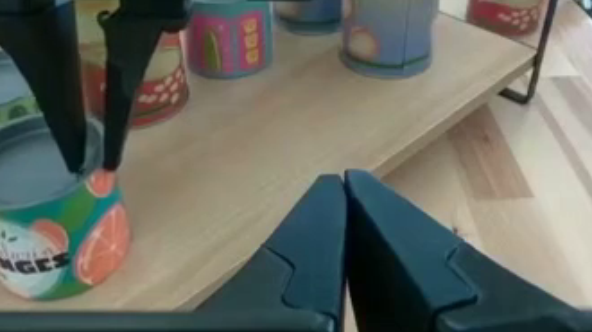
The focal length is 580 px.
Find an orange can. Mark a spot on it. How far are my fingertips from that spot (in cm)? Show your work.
Where the fingertips would meet: at (339, 197), depth ~ 11.0 cm
Orange can: at (38, 212), depth ~ 22.8 cm
Ahead = object depth - fingertip depth = 22.8 - 11.0 = 11.8 cm
Right of the fingertips ~ -10.7 cm
Down from the fingertips ~ 2.7 cm
Distance = sqrt(ahead**2 + right**2 + down**2) = sqrt(11.8**2 + (-10.7)**2 + 2.7**2) = 16.2 cm
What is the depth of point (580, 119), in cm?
42.1
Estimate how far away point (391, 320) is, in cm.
7.4
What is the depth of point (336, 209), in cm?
8.8
